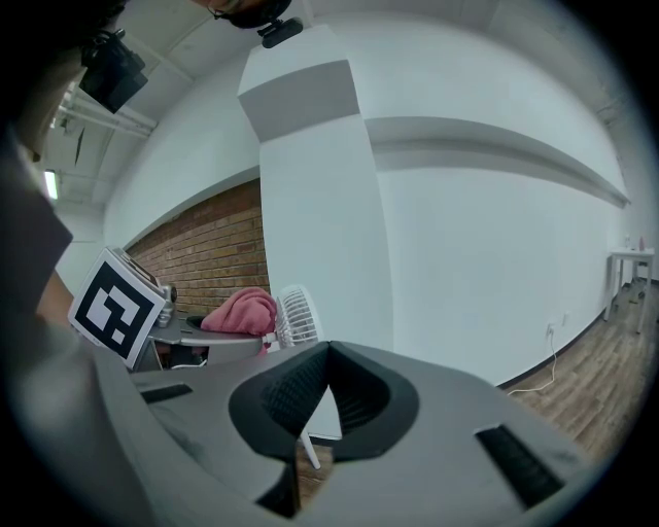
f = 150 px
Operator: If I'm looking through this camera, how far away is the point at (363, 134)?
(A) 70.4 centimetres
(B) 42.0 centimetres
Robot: B
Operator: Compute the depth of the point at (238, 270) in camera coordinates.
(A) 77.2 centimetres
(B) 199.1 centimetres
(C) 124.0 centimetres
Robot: A
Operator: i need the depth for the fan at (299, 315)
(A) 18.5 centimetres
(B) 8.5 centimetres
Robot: A
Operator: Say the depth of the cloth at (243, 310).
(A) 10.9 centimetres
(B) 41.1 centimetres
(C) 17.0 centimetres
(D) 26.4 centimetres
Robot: C
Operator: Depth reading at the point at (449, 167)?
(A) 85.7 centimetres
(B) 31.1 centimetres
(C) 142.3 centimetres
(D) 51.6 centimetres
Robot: D
